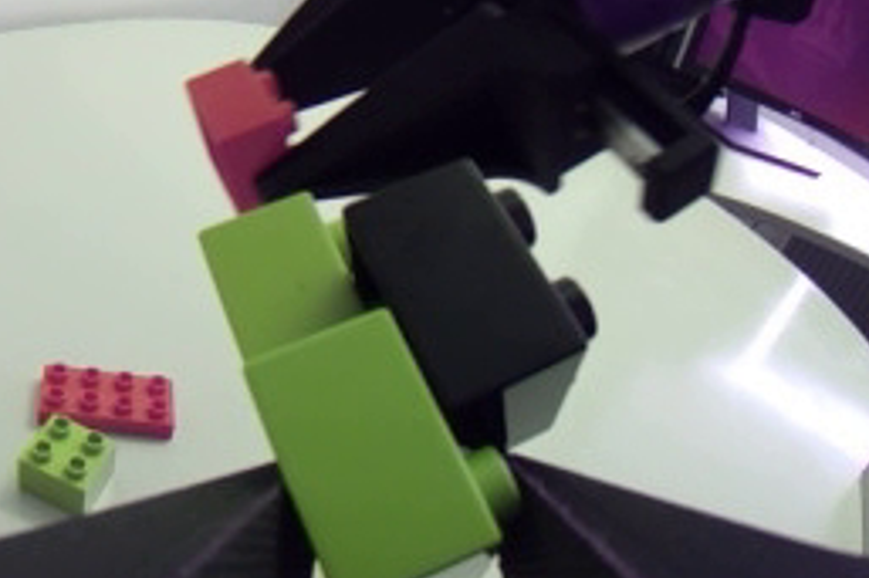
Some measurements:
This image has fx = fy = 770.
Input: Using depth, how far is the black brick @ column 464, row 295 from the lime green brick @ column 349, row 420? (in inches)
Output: 0.9 inches
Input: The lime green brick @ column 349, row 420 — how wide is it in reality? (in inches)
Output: 0.8 inches
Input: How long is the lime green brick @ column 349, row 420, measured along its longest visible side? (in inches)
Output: 1.3 inches
